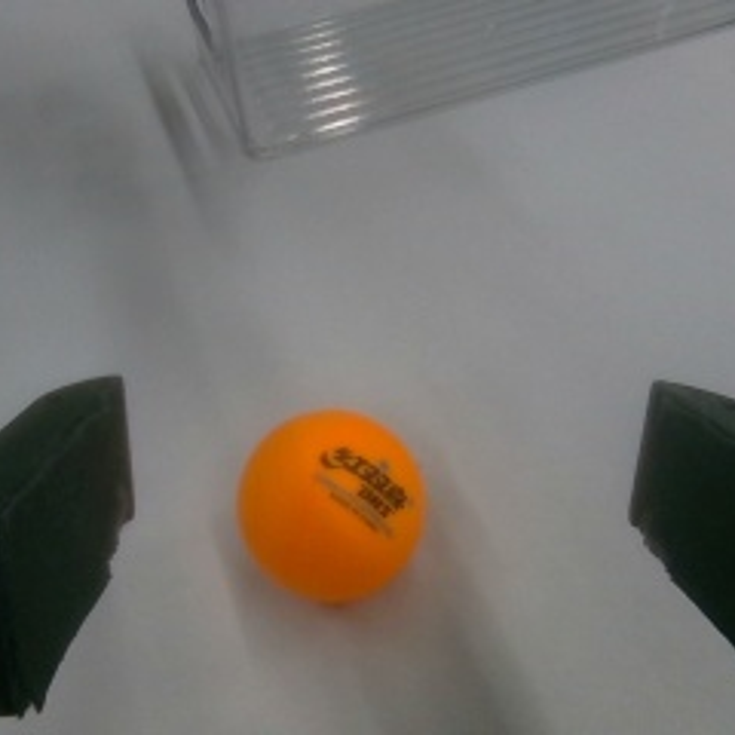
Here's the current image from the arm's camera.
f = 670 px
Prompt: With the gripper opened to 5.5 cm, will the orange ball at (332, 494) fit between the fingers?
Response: Yep.

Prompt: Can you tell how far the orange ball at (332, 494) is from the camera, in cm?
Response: 12.2 cm.

